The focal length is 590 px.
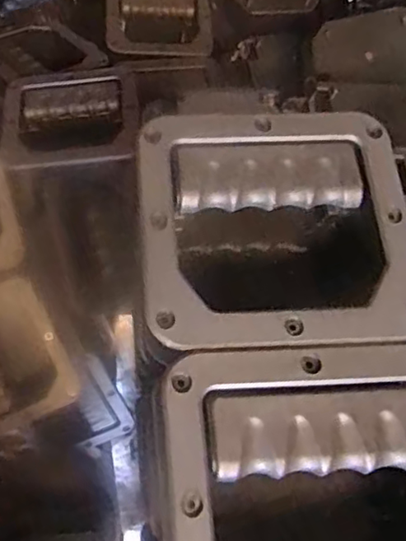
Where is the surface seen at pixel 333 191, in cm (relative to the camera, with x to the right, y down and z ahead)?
(7.2, -4.7, 34.3)

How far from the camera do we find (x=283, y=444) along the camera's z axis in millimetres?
300

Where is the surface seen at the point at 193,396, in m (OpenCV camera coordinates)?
(-0.007, 0.059, 0.298)

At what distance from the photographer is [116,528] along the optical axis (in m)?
0.765

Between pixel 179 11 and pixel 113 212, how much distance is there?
0.366 meters

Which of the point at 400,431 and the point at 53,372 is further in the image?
the point at 53,372

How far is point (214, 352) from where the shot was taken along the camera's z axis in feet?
1.004

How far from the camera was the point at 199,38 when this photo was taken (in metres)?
0.795

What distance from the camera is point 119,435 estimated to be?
2.567 ft

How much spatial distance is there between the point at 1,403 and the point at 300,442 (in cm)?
41.9

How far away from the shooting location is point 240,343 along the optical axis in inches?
12.20

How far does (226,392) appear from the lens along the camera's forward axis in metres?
0.301

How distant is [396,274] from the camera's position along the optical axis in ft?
1.095

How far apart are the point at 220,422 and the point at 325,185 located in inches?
5.58

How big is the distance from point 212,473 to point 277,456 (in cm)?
3.1

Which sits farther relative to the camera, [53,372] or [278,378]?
[53,372]

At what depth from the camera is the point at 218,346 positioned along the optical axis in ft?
1.007

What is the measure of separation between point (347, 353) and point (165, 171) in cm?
13.4

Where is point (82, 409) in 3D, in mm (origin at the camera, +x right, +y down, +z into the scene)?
(-151, 165, 734)

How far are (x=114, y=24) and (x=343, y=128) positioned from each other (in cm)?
55.5
